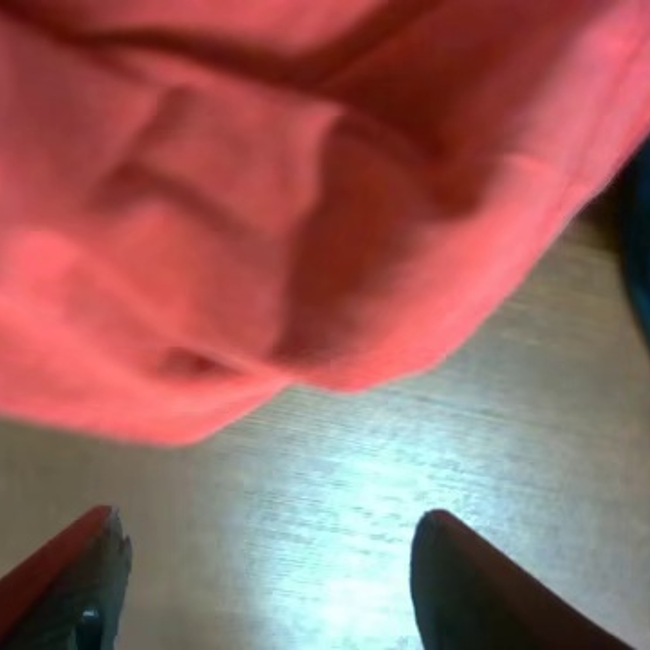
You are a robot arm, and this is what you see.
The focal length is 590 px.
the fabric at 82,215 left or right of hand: left
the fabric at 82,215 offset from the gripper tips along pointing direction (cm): 11.0
